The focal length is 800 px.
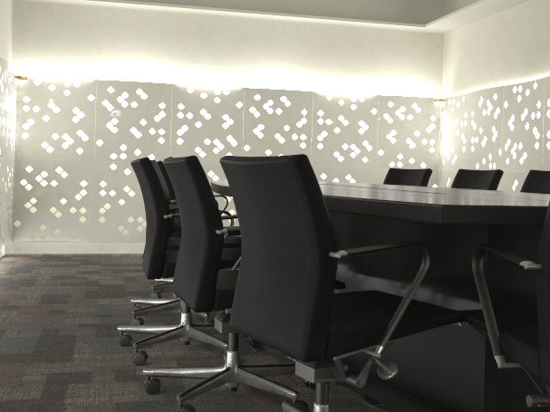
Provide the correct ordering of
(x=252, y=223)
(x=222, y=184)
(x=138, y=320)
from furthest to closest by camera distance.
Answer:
(x=138, y=320) > (x=222, y=184) > (x=252, y=223)

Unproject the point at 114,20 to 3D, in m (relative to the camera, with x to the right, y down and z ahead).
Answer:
(-1.32, -1.53, 6.66)

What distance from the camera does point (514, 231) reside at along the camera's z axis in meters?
2.04

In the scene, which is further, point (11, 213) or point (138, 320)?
point (11, 213)

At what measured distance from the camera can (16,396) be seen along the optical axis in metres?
2.59

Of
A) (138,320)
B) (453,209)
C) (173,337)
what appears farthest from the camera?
(138,320)

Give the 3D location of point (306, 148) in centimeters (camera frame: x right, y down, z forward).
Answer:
(27, -50, 689)

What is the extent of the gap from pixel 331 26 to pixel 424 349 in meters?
5.15

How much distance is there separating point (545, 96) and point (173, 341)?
128 inches

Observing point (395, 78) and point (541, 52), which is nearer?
point (541, 52)

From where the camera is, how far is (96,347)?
129 inches

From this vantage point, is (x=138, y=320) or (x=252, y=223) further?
(x=138, y=320)

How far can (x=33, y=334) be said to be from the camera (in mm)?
3515

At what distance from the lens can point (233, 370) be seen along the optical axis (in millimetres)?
2550

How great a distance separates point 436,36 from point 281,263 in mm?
5811

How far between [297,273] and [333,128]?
5209mm

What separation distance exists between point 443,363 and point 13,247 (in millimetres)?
5083

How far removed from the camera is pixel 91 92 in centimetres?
652

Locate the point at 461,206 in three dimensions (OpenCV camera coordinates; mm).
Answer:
(398, 2, 1693)

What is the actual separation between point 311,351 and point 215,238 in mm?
669

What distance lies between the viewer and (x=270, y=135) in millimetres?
6822

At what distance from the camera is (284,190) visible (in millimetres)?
1777

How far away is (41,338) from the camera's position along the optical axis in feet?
11.3
